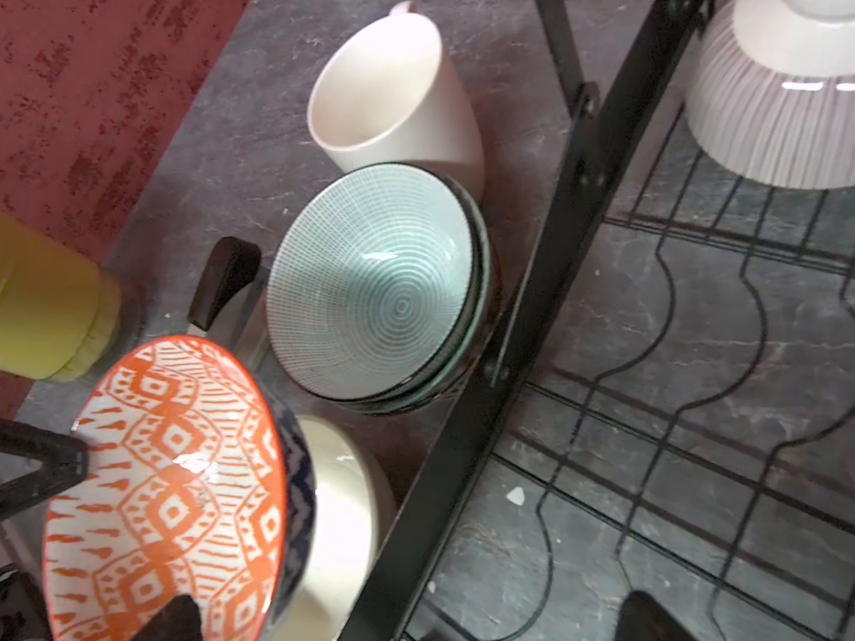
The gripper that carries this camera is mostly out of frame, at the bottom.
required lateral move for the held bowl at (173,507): left
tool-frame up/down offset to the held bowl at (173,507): down by 6.9 cm
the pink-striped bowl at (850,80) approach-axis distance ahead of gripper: 14.6 cm
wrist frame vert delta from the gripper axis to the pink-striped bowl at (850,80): up by 8.3 cm
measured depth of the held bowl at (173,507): 21.4 cm
